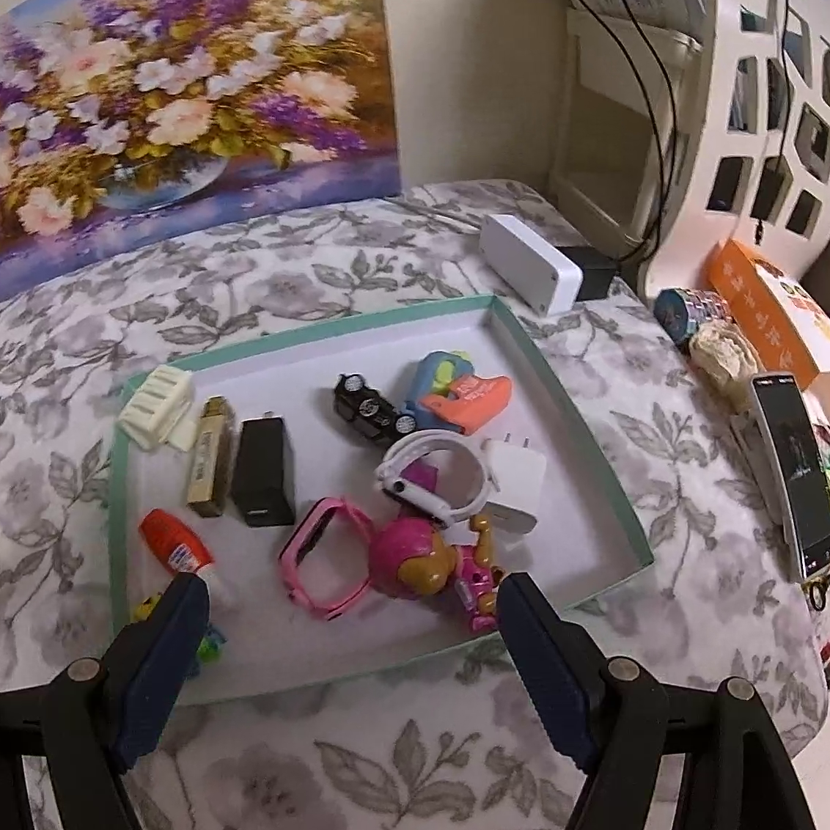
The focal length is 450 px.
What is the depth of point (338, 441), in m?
0.289
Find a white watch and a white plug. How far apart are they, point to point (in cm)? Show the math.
White watch: at (414, 447), depth ≈ 23.8 cm
White plug: at (516, 467), depth ≈ 23.8 cm
Gap across the image ≈ 5.9 cm
Depth gap = 23.8 − 23.8 = 0.0 cm
Straight-line distance = √(gap across the image² + depth gap²) = √(5.9² + 0.0²) = 5.9 cm
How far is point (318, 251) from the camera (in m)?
0.402
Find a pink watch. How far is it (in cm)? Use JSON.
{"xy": [324, 510], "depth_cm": 24.1}
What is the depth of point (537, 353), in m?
0.286
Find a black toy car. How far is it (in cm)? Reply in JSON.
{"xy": [373, 417], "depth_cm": 26.3}
